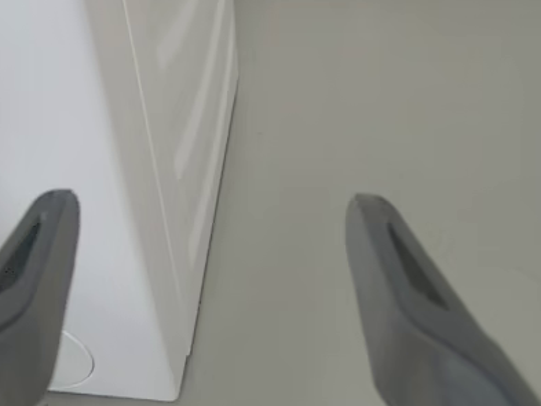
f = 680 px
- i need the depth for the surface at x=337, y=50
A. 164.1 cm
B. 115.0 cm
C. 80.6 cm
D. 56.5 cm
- C
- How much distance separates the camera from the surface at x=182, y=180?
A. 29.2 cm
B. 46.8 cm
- B
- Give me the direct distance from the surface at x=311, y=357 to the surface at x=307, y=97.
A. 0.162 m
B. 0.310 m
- B
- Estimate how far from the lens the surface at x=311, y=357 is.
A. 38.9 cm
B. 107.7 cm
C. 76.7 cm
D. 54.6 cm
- D
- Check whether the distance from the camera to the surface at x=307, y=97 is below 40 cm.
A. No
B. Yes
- A
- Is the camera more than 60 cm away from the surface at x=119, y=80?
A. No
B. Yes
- A
